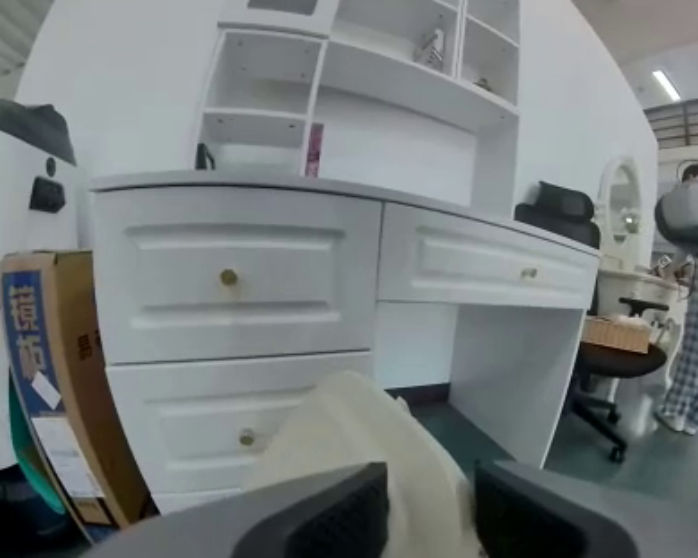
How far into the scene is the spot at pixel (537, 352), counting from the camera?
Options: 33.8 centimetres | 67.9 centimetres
67.9 centimetres
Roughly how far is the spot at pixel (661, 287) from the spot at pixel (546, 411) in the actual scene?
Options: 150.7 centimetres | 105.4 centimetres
105.4 centimetres
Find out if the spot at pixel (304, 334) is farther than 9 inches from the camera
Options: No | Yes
Yes
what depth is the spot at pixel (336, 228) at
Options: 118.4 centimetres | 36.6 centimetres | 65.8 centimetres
36.6 centimetres
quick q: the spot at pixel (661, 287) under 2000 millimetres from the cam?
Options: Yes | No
Yes
